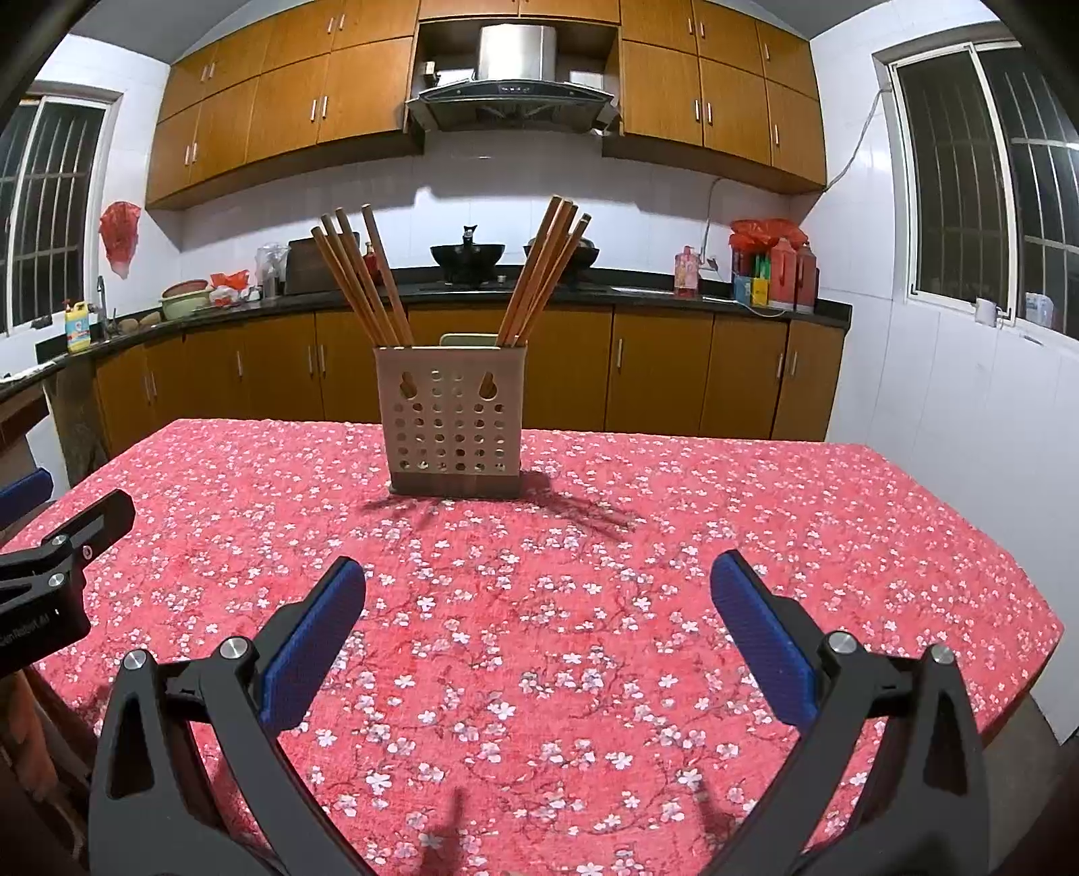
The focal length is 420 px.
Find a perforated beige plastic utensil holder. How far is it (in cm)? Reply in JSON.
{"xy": [447, 403], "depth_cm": 35.3}
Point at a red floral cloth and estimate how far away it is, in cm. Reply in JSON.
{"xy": [541, 661], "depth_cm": 21.7}
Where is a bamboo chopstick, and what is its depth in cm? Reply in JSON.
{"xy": [316, 232], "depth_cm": 26.8}
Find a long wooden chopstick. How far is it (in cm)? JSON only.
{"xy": [556, 202], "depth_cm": 25.4}
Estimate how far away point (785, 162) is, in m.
1.403
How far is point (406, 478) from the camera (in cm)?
38.3
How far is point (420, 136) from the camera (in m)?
1.539
